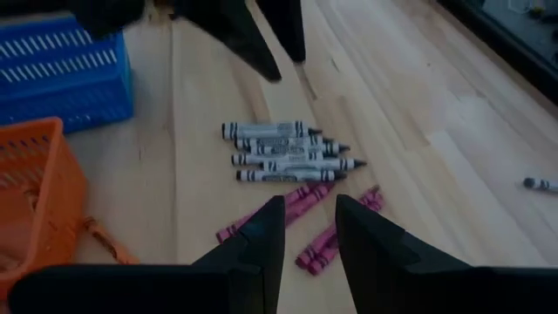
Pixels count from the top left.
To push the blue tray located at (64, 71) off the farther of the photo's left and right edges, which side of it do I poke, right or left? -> left
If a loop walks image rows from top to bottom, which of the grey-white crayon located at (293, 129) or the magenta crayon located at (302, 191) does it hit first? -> the grey-white crayon
